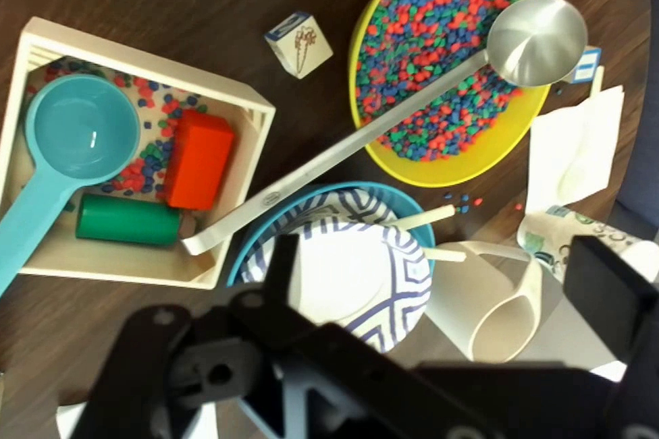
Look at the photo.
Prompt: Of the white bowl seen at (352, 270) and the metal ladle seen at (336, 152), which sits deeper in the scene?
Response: The white bowl lies farther out.

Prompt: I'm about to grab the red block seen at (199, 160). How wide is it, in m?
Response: It's about 0.038 metres across.

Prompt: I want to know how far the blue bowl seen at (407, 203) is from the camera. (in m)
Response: The camera is 0.378 metres from the blue bowl seen at (407, 203).

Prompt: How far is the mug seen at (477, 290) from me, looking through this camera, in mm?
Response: Roughly 439 millimetres.

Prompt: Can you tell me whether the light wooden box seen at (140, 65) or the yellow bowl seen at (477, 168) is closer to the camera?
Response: That would be the light wooden box.

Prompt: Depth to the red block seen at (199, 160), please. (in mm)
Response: The depth is 322 millimetres.

